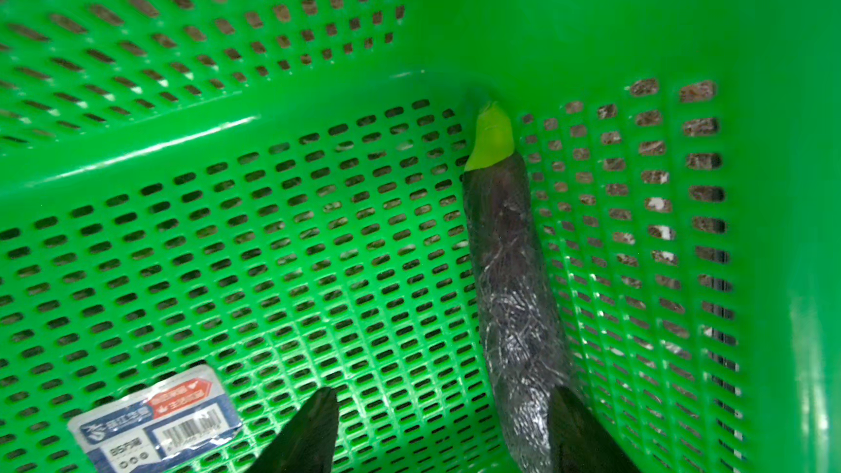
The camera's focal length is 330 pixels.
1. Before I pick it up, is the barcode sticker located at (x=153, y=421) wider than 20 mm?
Yep.
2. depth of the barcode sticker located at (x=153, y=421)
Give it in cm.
13.5 cm.
